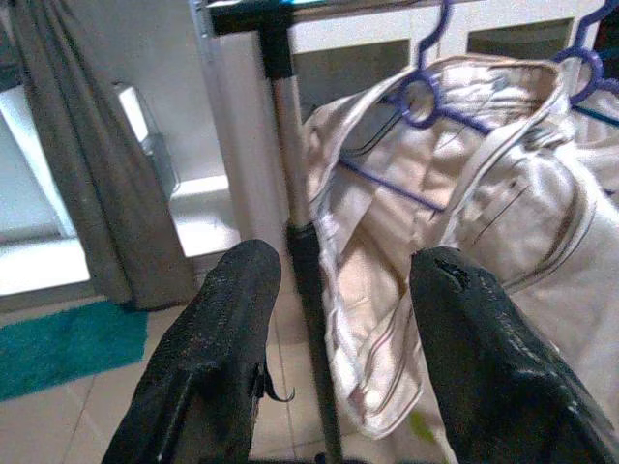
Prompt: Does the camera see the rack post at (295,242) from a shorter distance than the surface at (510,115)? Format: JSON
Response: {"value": false}

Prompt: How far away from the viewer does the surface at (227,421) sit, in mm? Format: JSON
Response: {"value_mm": 66}

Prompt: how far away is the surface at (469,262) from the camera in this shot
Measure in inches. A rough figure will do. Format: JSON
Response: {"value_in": 3}

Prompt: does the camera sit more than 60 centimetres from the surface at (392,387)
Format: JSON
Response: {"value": false}

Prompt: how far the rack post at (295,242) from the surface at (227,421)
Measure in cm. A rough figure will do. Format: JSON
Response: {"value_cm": 27}

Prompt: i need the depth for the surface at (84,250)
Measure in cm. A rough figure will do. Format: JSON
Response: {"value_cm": 111}

